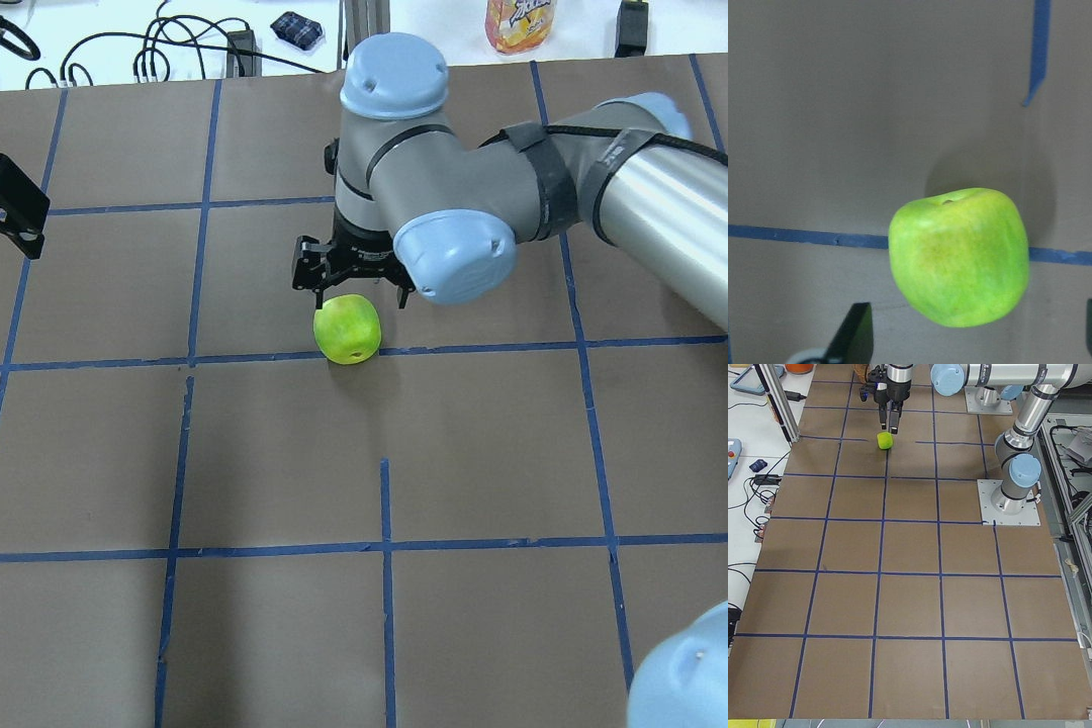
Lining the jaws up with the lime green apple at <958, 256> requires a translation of 0.008m to the left and 0.015m up.
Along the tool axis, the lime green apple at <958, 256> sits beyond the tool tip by 0.028m.
